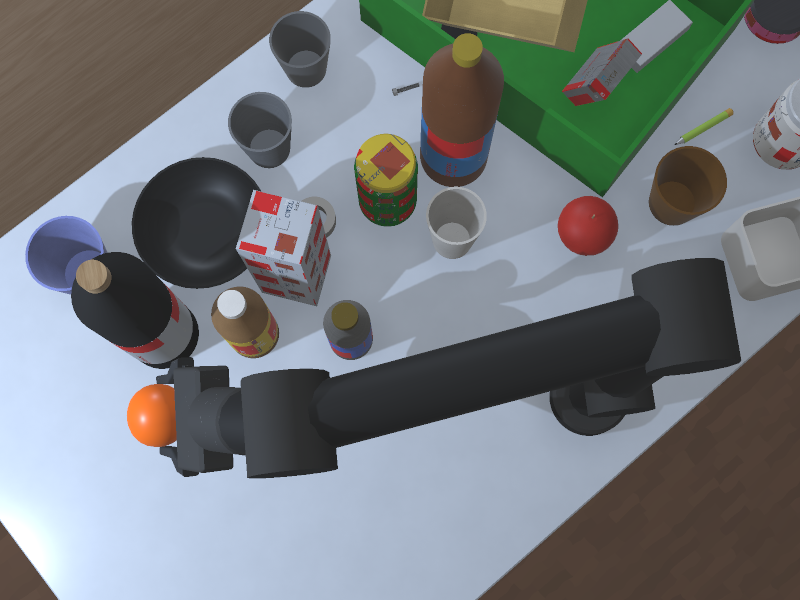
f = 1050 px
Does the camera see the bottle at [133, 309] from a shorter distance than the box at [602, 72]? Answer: yes
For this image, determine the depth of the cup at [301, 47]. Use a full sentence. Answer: From the viewpoint of this photo, the cup at [301, 47] is 138 centimetres away.
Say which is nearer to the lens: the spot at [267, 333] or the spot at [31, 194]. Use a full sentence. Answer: Between the spot at [267, 333] and the spot at [31, 194], the one closer to the camera is the spot at [267, 333].
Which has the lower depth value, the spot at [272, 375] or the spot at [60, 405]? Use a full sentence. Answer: Looking at the spot at [272, 375] and the spot at [60, 405], what sits nearer the lens is the spot at [272, 375].
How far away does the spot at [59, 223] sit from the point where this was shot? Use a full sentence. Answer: The image puts the spot at [59, 223] at a depth of 125 centimetres.
